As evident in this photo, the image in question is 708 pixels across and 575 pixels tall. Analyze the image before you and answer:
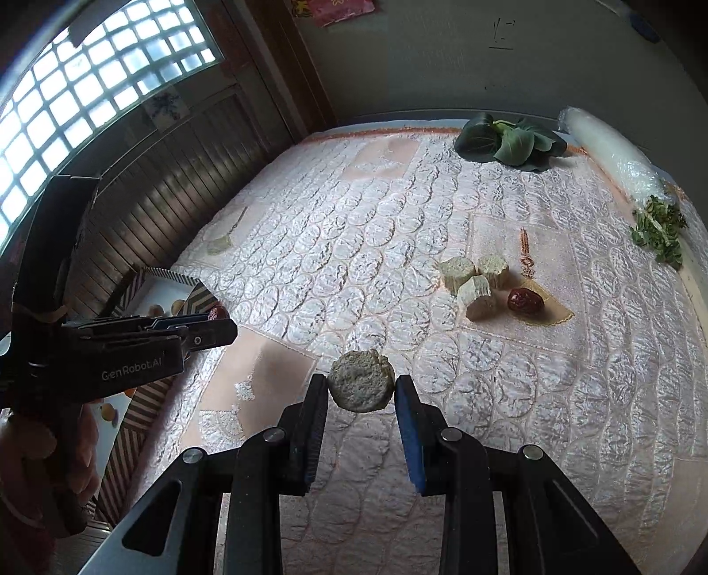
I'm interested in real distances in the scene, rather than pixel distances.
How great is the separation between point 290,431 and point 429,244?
0.667 ft

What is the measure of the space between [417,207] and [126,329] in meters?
0.291

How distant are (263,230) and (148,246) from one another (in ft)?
0.854

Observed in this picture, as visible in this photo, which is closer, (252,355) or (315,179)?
(252,355)

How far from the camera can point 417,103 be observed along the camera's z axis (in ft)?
1.635

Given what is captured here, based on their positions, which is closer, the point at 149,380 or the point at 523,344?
the point at 149,380

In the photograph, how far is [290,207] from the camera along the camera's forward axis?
34.9 centimetres

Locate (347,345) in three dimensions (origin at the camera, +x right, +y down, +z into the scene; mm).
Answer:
(-6, 23, 200)

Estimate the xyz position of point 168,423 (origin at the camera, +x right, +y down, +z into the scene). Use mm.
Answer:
(-186, 109, 207)

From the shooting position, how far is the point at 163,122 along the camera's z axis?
30.3 centimetres

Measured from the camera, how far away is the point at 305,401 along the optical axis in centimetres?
9.9

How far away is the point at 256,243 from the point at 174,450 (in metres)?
0.257

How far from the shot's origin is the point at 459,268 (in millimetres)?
192

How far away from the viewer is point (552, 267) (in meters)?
0.181

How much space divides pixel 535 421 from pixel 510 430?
0.058 ft

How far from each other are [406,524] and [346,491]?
4.3 cm

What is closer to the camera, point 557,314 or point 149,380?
point 149,380

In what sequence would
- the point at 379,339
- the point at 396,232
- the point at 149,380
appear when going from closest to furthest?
1. the point at 149,380
2. the point at 379,339
3. the point at 396,232

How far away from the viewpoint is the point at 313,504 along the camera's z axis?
14.0 cm

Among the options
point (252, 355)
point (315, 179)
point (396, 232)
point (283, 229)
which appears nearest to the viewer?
point (252, 355)

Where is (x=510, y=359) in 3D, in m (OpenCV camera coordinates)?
(0.101, 0.030, 0.156)

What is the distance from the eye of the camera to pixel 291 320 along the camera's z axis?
0.229 m

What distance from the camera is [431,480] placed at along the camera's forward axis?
6.3 centimetres
